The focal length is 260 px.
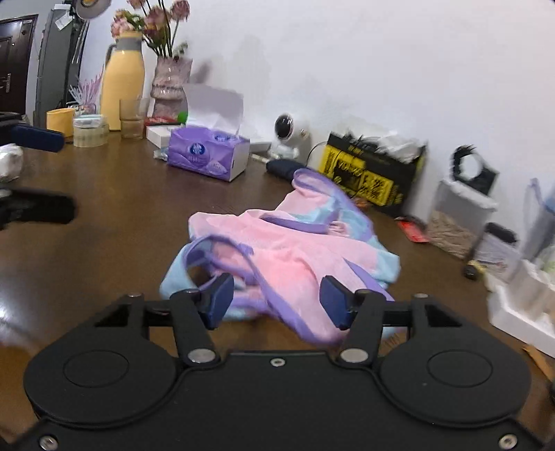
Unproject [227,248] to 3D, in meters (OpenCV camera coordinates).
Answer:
(-0.045, 0.026, 0.228)

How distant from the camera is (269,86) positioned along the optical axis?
688 mm

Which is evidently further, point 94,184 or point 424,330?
point 94,184

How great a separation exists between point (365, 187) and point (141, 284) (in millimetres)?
439

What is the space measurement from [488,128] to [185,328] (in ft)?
1.933

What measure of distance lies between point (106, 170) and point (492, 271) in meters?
0.728

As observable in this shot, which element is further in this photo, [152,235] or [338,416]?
[152,235]

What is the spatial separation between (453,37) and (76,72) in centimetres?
346.7

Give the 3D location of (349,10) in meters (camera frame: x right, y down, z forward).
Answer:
(0.177, -0.516, 0.476)

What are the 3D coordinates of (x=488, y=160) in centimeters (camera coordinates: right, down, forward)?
(42.9, -12.0, 39.5)

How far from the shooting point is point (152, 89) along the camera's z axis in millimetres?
748

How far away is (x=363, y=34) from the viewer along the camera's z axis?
48.3 cm

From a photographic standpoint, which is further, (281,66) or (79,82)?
(79,82)

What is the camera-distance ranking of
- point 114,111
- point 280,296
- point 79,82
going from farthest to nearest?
point 79,82, point 114,111, point 280,296

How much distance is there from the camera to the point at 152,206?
0.313 meters

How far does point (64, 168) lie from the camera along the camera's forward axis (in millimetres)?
337

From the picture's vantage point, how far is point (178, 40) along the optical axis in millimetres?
830

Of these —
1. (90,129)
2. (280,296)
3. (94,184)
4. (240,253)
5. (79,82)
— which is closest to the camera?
(280,296)

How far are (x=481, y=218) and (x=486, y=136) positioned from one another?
0.177m

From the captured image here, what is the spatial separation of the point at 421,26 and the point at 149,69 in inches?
39.68

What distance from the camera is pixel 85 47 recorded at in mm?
1904

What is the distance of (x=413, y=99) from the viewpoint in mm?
466

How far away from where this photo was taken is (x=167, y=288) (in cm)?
17.9
